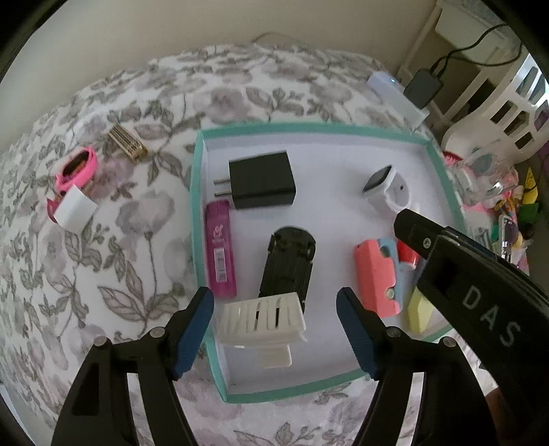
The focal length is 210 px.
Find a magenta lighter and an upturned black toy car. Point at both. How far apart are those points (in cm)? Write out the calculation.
Magenta lighter: pixel (221, 248), depth ≈ 16.3 cm
Upturned black toy car: pixel (288, 265), depth ≈ 15.1 cm
Offset across the image ≈ 5.3 cm
Depth offset = 16.3 − 15.1 = 1.2 cm
Total distance = √(offset across the image² + depth offset²) = √(5.3² + 1.2²) = 5.4 cm
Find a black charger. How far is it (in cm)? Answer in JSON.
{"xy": [263, 185], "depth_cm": 16.2}
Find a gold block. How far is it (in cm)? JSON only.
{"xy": [127, 144], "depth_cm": 18.0}
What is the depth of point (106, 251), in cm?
16.3
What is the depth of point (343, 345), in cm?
16.2
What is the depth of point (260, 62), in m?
0.255
